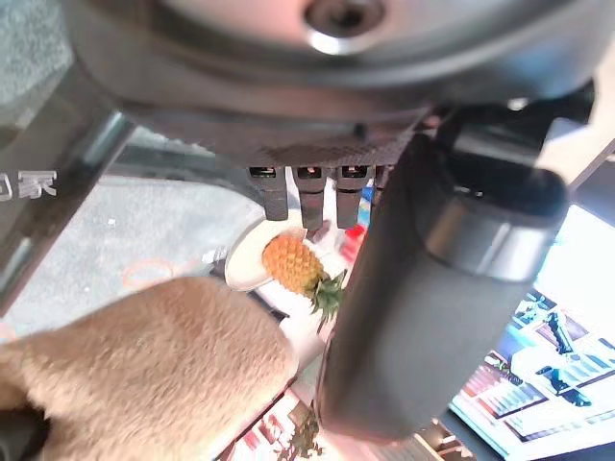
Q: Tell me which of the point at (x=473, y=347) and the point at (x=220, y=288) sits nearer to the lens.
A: The point at (x=473, y=347)
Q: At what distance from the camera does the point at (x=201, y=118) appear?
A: 6.2 cm
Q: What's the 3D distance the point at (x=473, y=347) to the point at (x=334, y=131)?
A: 5.4 cm
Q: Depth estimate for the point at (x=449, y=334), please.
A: 6.0 cm
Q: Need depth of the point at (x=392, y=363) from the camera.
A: 6.7 cm
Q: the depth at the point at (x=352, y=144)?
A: 7.0 cm
